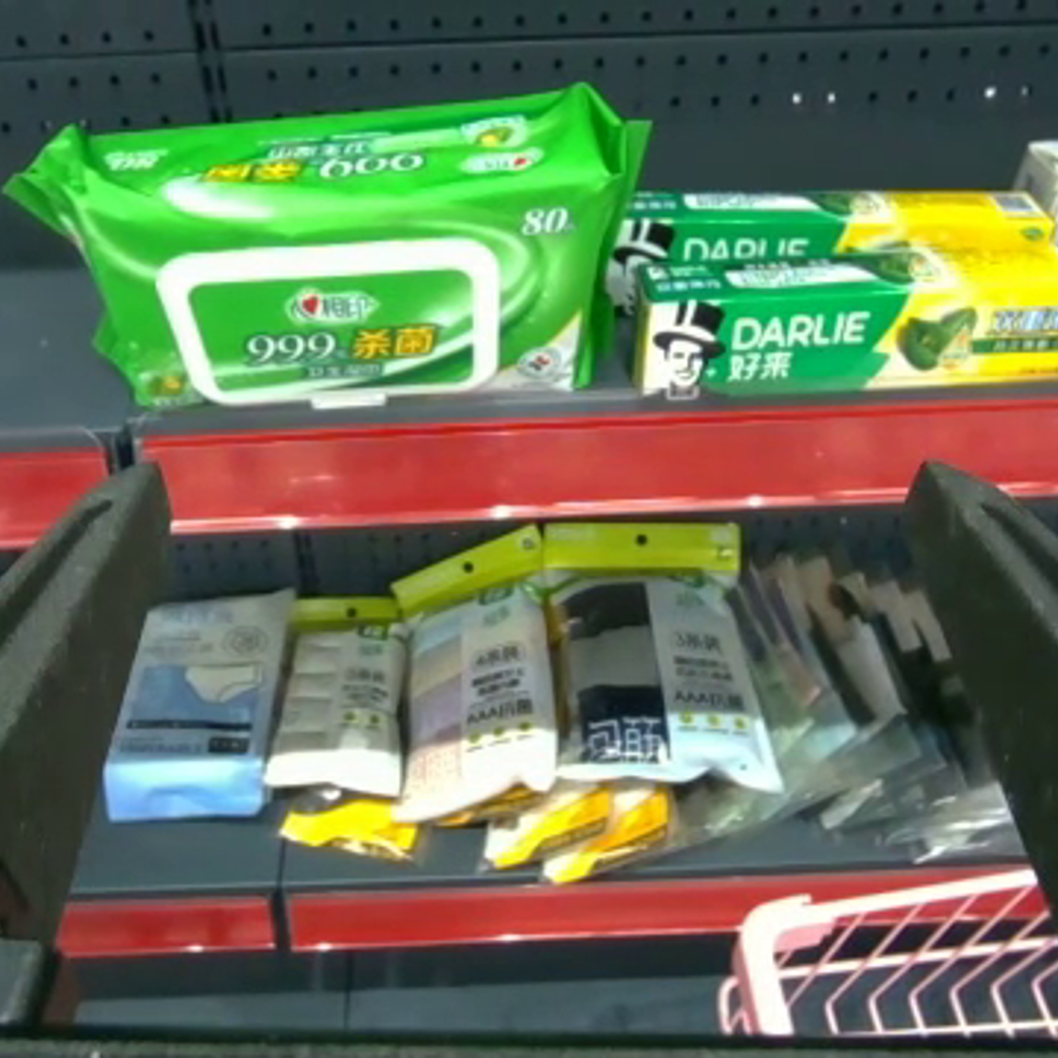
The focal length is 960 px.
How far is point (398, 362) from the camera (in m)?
0.362
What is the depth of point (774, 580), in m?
0.885
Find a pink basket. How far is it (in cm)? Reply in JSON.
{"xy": [927, 959], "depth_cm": 79.9}
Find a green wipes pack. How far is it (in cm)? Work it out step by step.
Location: (339, 260)
Edge pixels: (96, 275), (612, 233)
Span in the image = √((612 - 96)² + (275 - 233)²) = 518 px
Real span ≈ 17.9 cm
Distance = focal length × real span / span in the image = 960 × 17.9 / 518 = 33.2 cm
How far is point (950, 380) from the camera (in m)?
0.418
